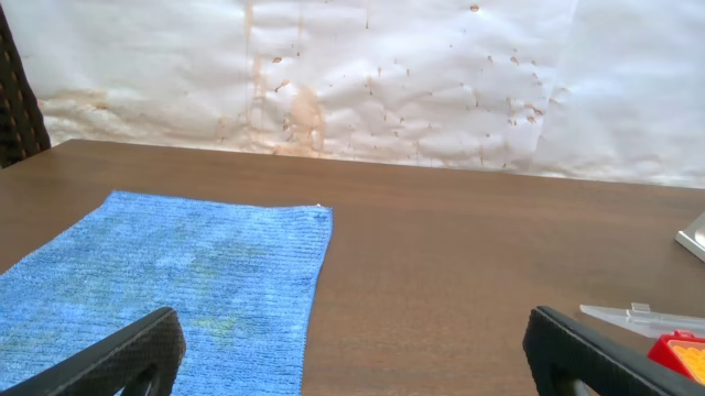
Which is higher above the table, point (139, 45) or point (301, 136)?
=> point (139, 45)
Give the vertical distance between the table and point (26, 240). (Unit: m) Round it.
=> 0.00
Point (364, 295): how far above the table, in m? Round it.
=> 0.00
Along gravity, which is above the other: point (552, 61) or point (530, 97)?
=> point (552, 61)
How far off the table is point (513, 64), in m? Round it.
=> 0.18
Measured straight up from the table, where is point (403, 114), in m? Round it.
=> 0.09
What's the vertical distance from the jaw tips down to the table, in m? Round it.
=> 0.17
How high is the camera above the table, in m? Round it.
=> 0.25
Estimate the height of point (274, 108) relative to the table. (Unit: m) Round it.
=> 0.08
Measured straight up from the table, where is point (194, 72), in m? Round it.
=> 0.13
